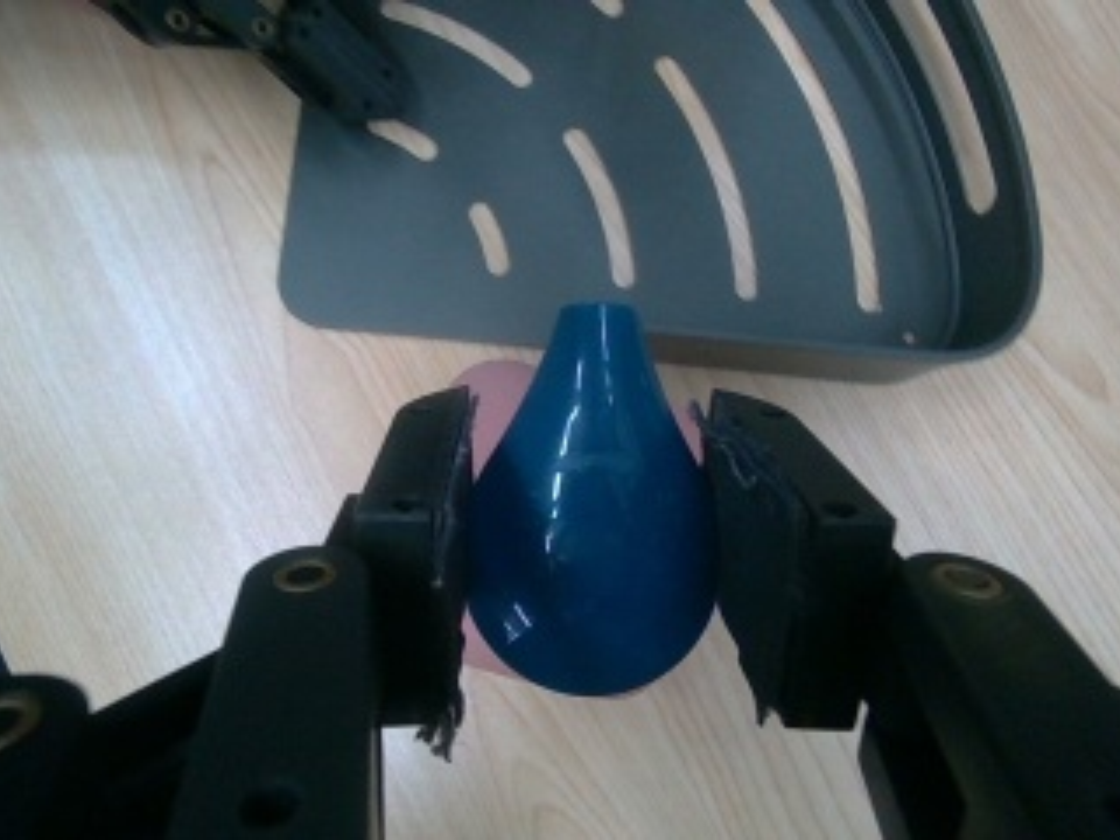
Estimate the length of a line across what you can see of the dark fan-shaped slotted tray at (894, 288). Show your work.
True size ~ 22.1 cm
Edges: (292, 189), (1030, 189)
Apparent size = 1030 - 292 = 738 px
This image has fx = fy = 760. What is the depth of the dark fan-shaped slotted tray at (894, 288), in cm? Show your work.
Distance = focal length * true size / apparent size = 760 * 22.1 / 738 = 22.8 cm
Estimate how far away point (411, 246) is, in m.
0.245
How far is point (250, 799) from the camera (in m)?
0.049
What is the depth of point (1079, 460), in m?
0.245
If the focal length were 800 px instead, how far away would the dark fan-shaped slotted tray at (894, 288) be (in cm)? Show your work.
Distance = focal length * true size / apparent size = 800 * 22.1 / 738 = 24.0 cm
